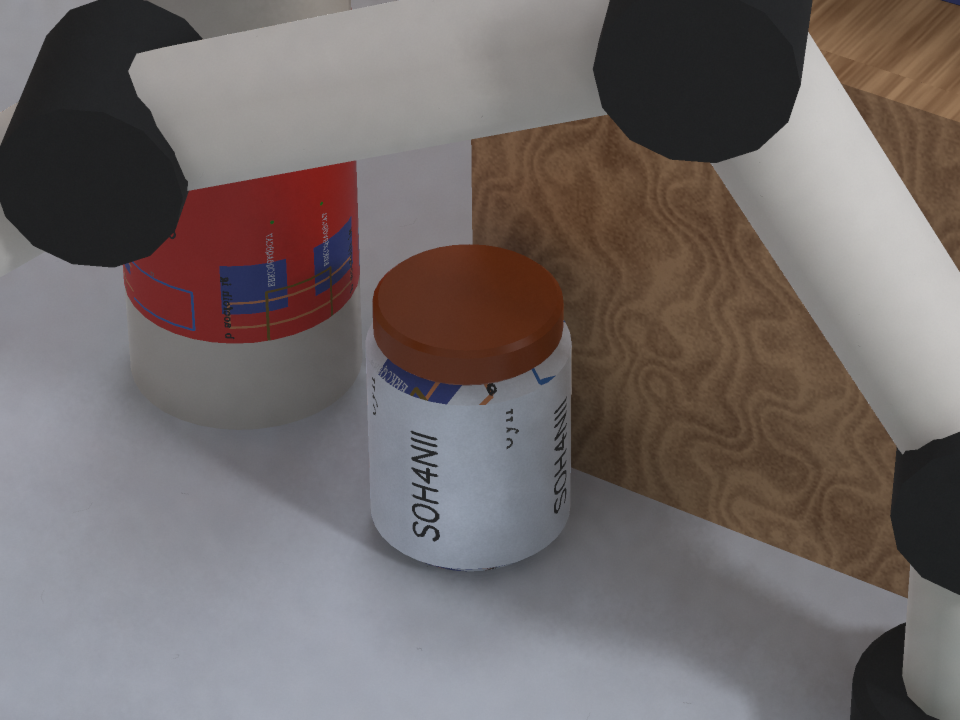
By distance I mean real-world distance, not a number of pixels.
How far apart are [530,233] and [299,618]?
0.519ft

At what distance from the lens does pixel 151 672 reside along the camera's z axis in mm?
1393

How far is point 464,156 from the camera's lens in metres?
1.643

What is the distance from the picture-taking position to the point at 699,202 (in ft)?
4.518

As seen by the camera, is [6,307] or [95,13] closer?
[95,13]

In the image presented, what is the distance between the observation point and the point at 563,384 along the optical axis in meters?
1.404

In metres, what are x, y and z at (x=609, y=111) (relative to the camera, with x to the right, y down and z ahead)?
(0.038, -0.072, 1.180)

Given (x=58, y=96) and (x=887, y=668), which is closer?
(x=58, y=96)

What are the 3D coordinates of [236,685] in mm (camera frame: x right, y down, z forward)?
(-83, 112, 1387)

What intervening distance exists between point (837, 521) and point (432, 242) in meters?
0.249

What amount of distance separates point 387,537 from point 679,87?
12.40 inches

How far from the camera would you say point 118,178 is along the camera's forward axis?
49.42 inches

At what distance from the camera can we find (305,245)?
1.461 m

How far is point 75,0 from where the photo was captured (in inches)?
68.55

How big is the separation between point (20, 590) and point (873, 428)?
0.305 meters

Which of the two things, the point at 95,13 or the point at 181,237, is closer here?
the point at 95,13

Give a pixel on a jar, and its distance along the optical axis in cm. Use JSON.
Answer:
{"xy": [469, 407], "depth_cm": 138.3}

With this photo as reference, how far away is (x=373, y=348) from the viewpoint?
140.5 centimetres
